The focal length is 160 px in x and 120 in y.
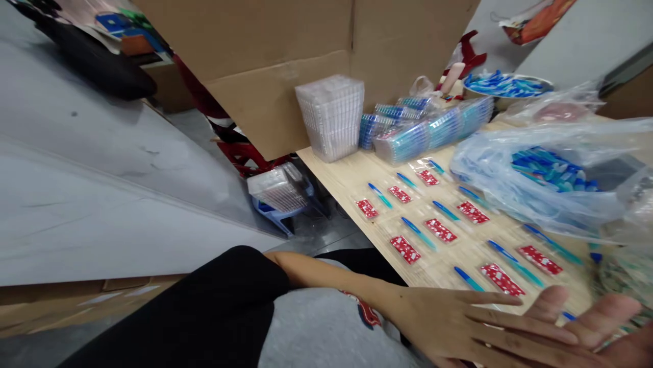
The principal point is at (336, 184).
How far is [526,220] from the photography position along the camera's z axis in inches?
15.07

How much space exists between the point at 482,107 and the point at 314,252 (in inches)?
47.90

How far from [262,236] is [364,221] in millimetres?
621

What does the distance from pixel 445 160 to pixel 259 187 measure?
27.31 inches

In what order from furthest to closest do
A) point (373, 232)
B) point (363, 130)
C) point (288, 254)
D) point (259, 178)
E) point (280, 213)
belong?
point (280, 213), point (259, 178), point (363, 130), point (373, 232), point (288, 254)

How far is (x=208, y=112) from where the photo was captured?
80.6 centimetres

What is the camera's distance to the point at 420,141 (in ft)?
1.691

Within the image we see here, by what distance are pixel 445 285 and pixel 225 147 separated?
1475mm

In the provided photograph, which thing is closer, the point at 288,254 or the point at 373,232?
the point at 288,254

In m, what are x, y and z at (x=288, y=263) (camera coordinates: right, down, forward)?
(-0.080, 0.175, 0.270)

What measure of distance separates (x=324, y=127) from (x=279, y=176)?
0.314 meters

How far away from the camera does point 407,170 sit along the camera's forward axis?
545 mm

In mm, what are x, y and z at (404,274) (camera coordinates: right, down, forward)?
(153, 265, 359)

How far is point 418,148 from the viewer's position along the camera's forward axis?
547 millimetres

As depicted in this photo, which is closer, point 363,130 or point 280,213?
point 363,130

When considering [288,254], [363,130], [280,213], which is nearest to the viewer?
[288,254]

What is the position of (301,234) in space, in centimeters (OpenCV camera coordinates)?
(-23.9, 46.5, 113.4)

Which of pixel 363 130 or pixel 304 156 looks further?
pixel 304 156

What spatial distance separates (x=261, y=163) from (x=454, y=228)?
1.334 m

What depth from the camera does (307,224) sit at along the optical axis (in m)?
1.165

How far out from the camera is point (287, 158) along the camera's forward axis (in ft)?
5.174

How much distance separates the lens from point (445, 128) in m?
0.533

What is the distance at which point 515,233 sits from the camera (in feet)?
1.319
